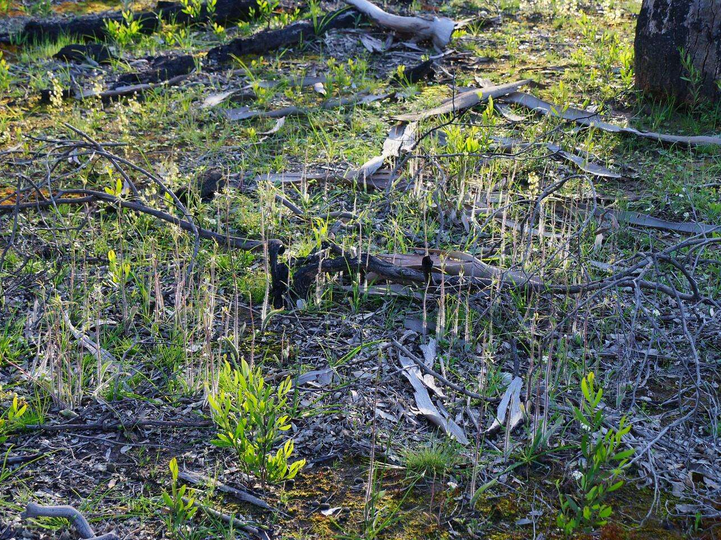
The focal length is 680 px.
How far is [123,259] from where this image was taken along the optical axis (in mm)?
4238

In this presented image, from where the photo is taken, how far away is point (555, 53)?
293 inches

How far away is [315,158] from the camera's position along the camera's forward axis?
5.53 meters

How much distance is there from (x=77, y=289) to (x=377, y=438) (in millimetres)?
2010

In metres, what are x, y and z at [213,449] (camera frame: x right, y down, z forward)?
(-0.64, 0.78, 2.98)

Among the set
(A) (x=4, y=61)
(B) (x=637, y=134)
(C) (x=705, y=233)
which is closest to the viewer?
(C) (x=705, y=233)

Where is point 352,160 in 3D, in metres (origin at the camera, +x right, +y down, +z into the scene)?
(-0.06, -0.87, 5.45)

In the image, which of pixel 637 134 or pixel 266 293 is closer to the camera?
pixel 266 293

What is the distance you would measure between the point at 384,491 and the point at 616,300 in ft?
5.22

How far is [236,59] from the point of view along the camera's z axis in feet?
23.9

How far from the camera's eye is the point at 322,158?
5.52 m

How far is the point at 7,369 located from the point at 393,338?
1953 mm

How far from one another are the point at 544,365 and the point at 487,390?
32 cm

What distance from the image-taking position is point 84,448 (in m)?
3.00

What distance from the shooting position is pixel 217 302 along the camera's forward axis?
3922 mm

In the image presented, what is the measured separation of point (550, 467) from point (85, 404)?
213 cm

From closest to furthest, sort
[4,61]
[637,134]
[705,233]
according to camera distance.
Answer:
[705,233] < [637,134] < [4,61]

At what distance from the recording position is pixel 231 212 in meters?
4.74

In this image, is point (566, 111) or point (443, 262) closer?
point (443, 262)

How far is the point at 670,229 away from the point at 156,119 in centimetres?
435

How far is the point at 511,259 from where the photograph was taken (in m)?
3.96

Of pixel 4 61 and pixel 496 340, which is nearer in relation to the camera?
pixel 496 340

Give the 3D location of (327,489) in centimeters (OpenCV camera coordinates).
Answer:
(-13, 89, 279)
